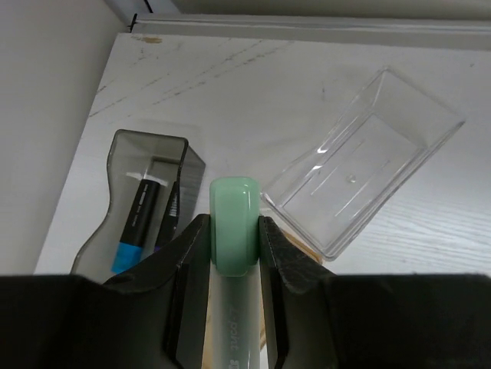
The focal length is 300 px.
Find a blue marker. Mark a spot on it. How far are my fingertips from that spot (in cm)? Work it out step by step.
Where the fingertips would meet: pixel (235, 221), depth ≈ 14.9 cm
Blue marker: pixel (132, 241), depth ≈ 31.6 cm
Forward = object depth − fingertip depth = 31.6 − 14.9 = 16.7 cm
Right of the fingertips ≈ -11.6 cm
Down from the fingertips ≈ 4.0 cm
Total distance = √(forward² + right² + down²) = √(16.7² + (-11.6)² + 4.0²) = 20.7 cm
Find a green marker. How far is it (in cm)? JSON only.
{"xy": [234, 195], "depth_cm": 13.5}
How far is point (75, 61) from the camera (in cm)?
38.0
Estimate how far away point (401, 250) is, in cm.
27.8
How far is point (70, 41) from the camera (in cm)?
36.9
